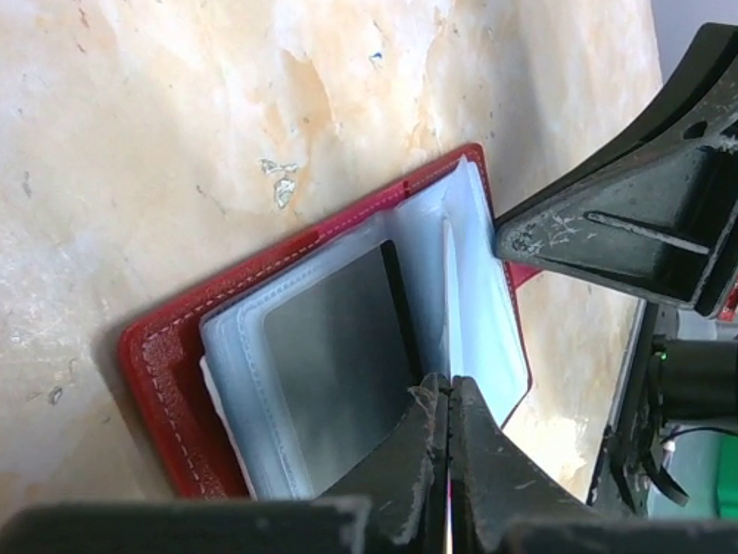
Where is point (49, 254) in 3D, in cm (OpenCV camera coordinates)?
(-5.2, -0.4, 11.2)

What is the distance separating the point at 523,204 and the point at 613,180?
0.03 metres

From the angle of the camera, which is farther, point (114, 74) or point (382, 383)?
point (382, 383)

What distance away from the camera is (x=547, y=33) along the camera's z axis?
302 millimetres

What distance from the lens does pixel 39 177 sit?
111 mm

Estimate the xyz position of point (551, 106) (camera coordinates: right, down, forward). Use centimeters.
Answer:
(9.0, -8.3, 30.6)

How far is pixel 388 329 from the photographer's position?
17.3 centimetres

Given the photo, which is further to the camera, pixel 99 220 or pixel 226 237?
pixel 226 237

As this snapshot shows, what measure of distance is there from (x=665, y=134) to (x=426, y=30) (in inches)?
3.62

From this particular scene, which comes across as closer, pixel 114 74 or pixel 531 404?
pixel 114 74

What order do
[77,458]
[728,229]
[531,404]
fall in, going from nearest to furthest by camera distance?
1. [77,458]
2. [728,229]
3. [531,404]

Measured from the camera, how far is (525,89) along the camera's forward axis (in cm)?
27.8

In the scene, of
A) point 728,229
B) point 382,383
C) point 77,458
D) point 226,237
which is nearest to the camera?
point 77,458

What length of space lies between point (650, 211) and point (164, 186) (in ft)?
0.57

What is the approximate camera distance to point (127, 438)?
0.12 meters

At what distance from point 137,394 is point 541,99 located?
0.24 metres

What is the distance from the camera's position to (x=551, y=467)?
298mm

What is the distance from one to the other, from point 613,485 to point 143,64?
0.36 m

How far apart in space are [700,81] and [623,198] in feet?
0.17

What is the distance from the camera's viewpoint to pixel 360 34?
0.18 m

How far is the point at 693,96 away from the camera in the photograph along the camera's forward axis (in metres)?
0.22

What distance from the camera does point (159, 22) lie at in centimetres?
13.0

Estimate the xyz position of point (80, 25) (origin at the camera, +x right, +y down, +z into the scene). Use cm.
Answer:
(-4.9, -4.3, 11.8)
